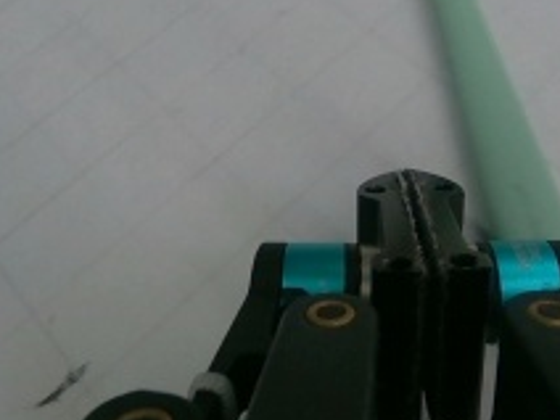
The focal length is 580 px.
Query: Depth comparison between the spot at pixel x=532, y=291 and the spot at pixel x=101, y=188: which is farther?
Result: spot at pixel x=101, y=188
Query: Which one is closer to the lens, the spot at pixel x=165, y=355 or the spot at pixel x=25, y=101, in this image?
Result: spot at pixel x=165, y=355
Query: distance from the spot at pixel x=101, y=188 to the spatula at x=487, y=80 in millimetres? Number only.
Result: 89
